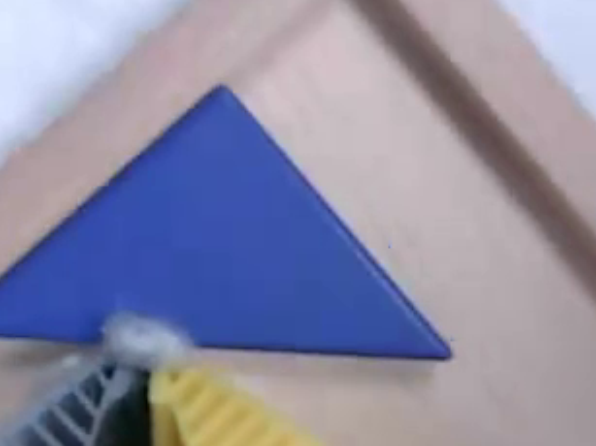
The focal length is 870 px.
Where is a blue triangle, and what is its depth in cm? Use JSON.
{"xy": [204, 237], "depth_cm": 11.5}
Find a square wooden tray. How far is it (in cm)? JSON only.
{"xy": [492, 12], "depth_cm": 11.6}
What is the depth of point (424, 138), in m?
0.123
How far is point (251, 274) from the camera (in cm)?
11.6
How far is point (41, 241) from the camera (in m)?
0.115
